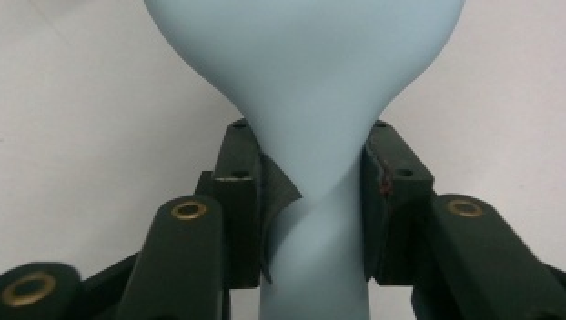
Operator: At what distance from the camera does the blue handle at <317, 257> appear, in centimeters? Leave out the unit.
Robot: 9.3
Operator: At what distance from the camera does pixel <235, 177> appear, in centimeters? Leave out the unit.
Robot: 8.2
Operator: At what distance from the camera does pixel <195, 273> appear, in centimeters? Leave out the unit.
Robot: 6.0
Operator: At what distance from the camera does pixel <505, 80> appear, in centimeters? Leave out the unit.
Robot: 18.1
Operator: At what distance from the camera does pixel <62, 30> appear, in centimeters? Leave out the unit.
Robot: 17.3
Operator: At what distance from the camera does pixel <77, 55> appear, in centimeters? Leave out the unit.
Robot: 17.0
